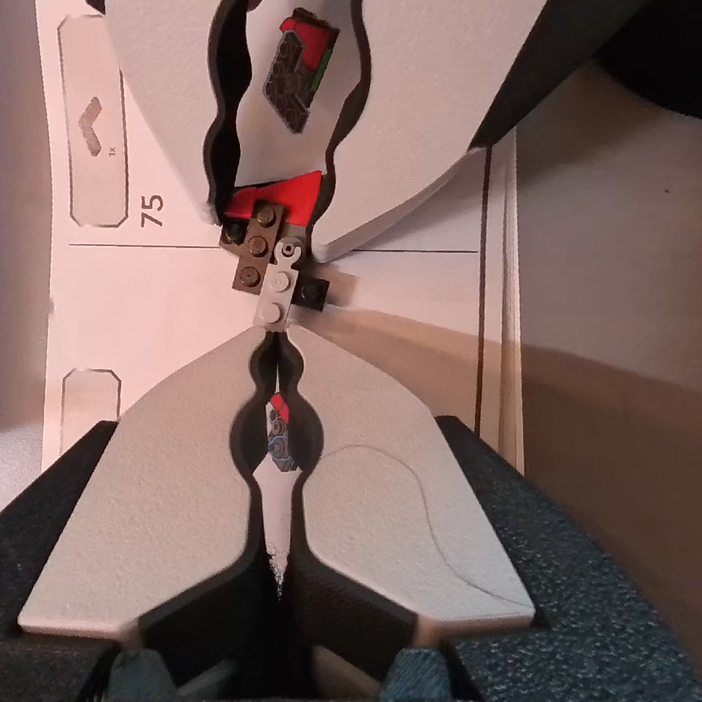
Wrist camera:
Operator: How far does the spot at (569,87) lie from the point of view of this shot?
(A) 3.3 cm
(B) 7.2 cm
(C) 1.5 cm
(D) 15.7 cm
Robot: D
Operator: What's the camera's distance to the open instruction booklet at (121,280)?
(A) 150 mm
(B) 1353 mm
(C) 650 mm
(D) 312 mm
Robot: A
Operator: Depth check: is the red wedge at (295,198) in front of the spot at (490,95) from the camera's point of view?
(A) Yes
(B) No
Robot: B
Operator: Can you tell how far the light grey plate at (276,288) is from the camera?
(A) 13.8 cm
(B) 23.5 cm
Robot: A
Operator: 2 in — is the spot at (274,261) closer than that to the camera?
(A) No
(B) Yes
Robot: A
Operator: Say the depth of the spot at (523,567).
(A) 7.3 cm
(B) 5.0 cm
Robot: A
